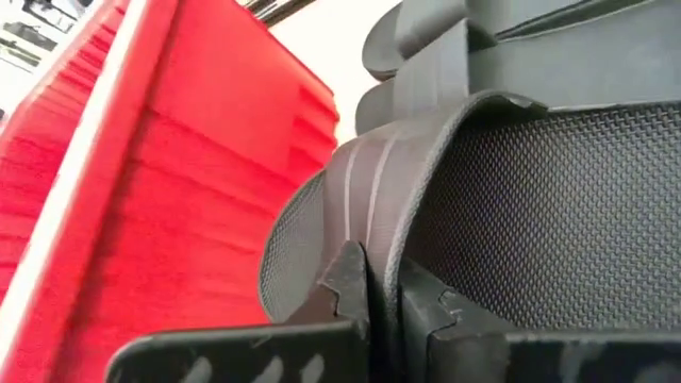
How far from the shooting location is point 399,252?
8.1cm

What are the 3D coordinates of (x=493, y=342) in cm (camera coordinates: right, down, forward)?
(1.7, 1.6, 3.8)

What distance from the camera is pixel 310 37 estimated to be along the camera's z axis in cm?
45.6

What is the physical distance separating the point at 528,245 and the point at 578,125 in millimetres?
49

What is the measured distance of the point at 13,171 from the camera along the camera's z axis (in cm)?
44.6

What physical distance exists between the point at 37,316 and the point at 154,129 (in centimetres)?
10.5

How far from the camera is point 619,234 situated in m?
0.120

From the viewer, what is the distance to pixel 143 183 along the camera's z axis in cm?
18.8

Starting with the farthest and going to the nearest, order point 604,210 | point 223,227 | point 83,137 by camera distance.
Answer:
point 223,227 → point 83,137 → point 604,210

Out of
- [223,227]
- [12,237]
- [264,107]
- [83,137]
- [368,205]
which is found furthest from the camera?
[12,237]

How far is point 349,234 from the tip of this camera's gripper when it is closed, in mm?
11

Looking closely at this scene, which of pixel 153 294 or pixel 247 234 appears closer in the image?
pixel 153 294

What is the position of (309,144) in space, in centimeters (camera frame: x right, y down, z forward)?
(-3.1, -4.7, 31.4)

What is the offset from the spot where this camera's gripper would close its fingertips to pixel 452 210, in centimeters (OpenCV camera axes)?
(3.4, -1.3, 2.9)

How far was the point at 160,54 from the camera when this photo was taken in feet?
0.661

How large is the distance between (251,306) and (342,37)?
325 mm

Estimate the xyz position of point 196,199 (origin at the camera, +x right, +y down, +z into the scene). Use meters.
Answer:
(-0.092, 0.002, 0.214)

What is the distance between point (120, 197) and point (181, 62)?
0.095m

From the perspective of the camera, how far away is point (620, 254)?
11.9cm

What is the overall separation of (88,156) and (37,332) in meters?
0.078

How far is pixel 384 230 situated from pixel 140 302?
0.517ft

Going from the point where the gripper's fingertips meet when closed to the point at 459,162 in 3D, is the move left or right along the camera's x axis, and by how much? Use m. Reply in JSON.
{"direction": "right", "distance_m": 0.037}

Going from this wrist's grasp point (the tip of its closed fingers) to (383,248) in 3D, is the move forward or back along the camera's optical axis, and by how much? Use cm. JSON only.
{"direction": "back", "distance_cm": 2.3}

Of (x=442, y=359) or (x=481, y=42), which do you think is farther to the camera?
(x=481, y=42)

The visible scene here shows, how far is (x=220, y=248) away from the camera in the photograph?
22.5 cm

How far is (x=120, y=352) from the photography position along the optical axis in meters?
0.036

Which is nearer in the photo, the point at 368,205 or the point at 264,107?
the point at 368,205
